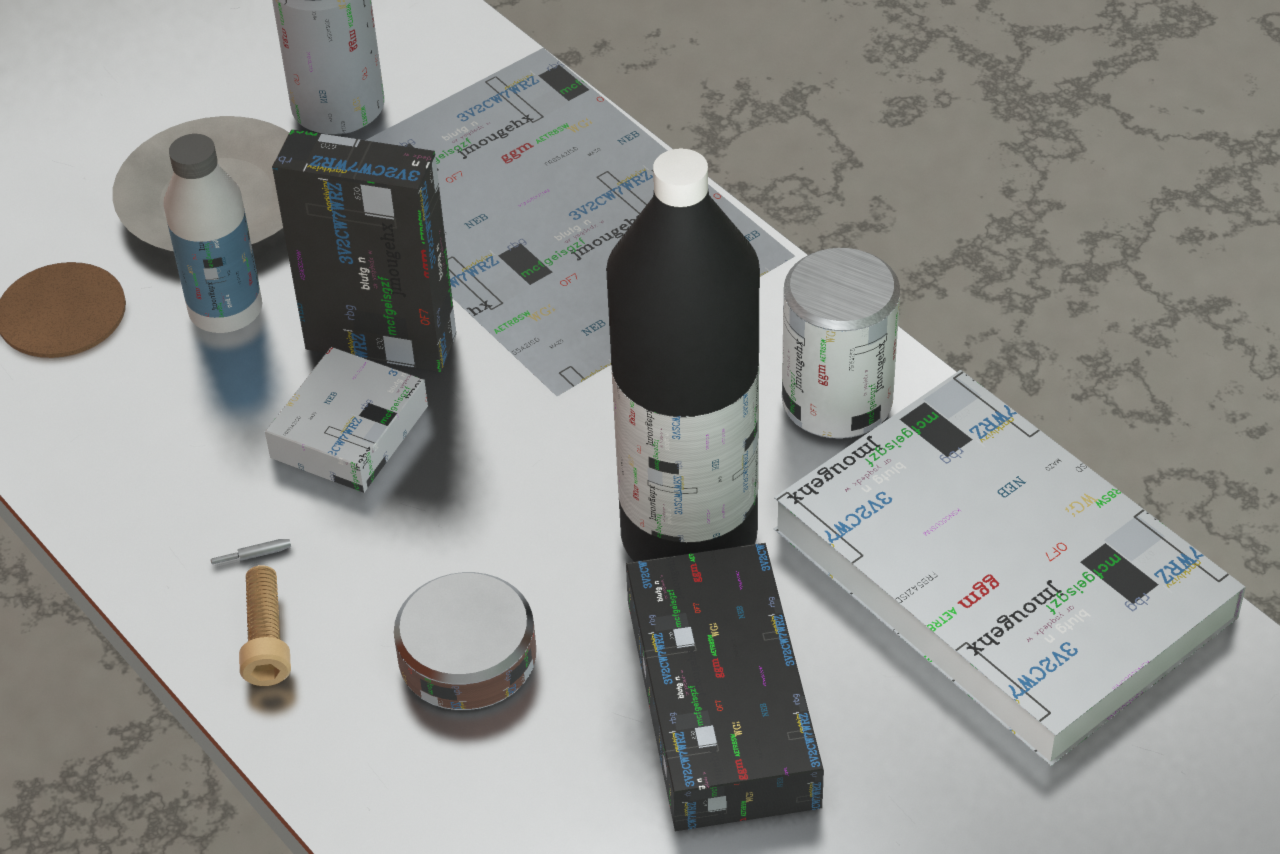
The distance from the bottle at (210, 238) to the can at (465, 640) is 0.35 m.
The distance from pixel (492, 54) to pixel (669, 534) is 0.53 m.
The distance from pixel (686, 600) to pixel (889, 46) is 1.97 m.
The distance from pixel (706, 356) to pixel (242, 185) is 0.54 m.
